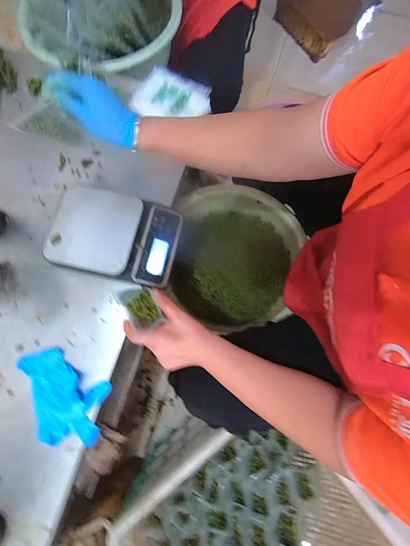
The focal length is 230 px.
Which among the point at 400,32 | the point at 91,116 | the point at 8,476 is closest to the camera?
the point at 91,116

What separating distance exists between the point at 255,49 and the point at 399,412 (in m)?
1.512

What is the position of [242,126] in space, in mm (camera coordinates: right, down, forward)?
(55, -214, 331)

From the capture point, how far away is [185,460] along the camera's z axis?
1.583 feet

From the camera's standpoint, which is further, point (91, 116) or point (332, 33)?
point (332, 33)

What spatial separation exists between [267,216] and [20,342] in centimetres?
59.9

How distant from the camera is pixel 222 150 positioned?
356 mm

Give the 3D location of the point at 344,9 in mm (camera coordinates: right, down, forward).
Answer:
(640, -1208, 1038)

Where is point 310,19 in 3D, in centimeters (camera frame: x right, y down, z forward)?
(50.3, -120.3, 107.6)

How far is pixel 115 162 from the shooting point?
50.9 cm

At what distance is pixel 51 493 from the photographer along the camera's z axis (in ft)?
1.156

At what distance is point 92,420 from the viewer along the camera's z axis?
37.3cm

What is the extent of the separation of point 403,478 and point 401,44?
1.928m

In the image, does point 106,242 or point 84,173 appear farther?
point 84,173

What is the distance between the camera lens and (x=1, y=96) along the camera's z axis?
50.1 centimetres

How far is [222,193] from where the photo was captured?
57.7 centimetres

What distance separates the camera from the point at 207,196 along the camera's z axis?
57.9 cm

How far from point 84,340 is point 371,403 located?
416 millimetres

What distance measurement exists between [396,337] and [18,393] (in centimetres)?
54.1

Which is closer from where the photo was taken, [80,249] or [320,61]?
[80,249]

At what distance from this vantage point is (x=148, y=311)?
358 millimetres

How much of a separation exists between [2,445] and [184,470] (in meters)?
0.327

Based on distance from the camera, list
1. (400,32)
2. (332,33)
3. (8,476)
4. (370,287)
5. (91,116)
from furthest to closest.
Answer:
(400,32) > (332,33) > (8,476) > (91,116) > (370,287)
